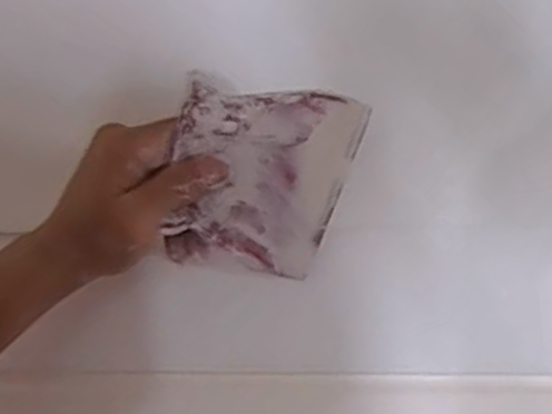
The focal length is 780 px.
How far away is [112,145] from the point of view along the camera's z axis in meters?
0.450

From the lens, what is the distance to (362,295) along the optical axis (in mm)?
505

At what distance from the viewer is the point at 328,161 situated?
0.470 meters

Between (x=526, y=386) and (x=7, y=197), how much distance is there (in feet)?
1.416

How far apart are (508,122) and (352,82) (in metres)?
0.099

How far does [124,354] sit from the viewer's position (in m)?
0.538

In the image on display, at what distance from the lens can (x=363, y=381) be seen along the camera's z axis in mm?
517

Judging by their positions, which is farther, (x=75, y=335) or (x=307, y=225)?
(x=75, y=335)

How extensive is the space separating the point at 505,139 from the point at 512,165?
0.056ft

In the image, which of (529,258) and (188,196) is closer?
(188,196)

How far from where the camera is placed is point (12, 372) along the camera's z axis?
55.3 centimetres

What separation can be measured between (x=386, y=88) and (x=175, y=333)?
0.214 m

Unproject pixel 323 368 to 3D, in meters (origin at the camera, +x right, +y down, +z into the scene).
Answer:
(0.032, 0.108, 0.520)

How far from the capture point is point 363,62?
472 mm

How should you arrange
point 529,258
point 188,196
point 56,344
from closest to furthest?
point 188,196, point 529,258, point 56,344

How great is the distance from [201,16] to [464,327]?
297mm

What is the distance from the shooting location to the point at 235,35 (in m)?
0.603

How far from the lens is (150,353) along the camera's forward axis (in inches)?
21.05

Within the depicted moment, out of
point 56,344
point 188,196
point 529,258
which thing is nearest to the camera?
point 188,196

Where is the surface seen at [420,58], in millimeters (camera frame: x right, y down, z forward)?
(86, -89, 460)

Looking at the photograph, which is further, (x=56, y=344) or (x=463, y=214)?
(x=56, y=344)

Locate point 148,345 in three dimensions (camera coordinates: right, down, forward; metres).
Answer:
(-0.086, 0.094, 0.533)

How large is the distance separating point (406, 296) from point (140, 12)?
28.1cm
